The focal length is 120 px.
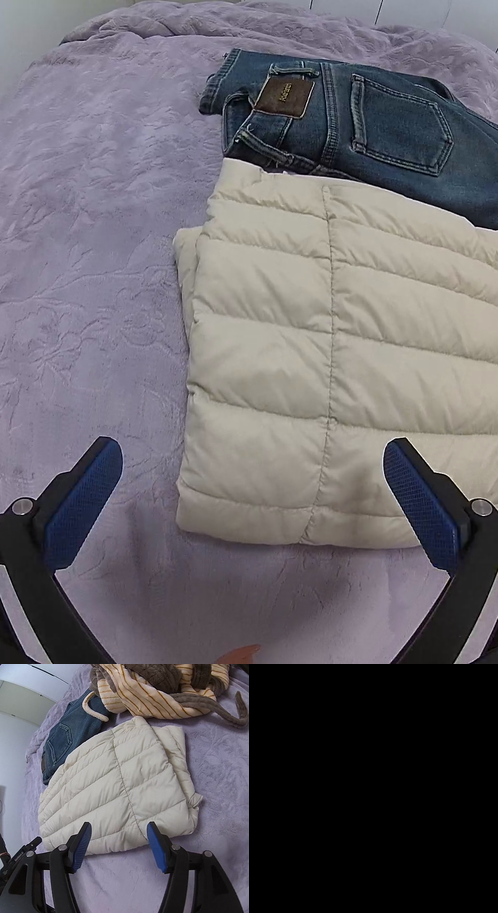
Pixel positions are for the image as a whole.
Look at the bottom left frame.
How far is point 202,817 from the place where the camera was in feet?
0.49

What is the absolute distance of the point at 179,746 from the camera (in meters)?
0.17

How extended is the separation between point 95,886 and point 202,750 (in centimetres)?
37.6

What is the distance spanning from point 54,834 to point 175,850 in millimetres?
284

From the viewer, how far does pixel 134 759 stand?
0.17m

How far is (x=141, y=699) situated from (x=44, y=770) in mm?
443

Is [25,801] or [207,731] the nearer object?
[207,731]

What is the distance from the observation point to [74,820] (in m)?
0.20

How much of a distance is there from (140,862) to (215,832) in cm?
13.8

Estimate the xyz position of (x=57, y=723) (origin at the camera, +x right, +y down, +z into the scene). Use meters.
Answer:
(-0.253, -0.258, 0.354)

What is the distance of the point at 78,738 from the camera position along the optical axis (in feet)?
1.09

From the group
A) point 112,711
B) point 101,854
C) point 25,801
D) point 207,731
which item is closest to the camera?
point 207,731

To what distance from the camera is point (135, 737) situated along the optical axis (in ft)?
0.61

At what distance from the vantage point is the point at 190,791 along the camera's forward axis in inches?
5.82

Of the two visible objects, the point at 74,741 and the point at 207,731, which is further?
the point at 74,741

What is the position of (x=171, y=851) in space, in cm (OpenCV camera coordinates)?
(3.3, 4.3, 7.0)

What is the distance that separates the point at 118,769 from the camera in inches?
7.11
